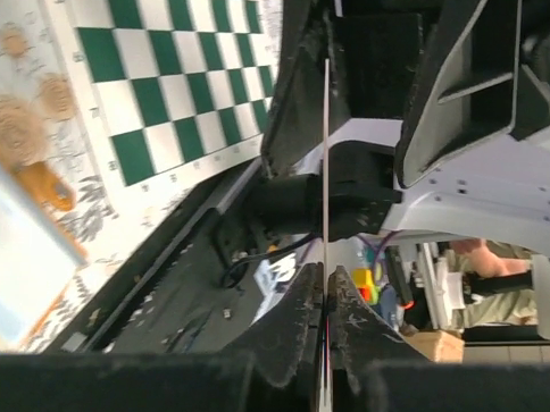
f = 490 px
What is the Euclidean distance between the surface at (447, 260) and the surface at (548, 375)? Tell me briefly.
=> About 1531 millimeters apart.
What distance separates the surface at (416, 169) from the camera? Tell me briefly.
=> Around 166 millimeters.
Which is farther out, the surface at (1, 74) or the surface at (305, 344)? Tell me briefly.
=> That's the surface at (1, 74).
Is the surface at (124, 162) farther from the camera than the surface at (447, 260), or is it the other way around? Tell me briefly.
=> The surface at (447, 260), by depth.
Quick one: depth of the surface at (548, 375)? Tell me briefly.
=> Somewhere near 31 millimeters.
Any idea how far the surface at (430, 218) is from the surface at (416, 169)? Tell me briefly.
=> Close to 299 millimeters.
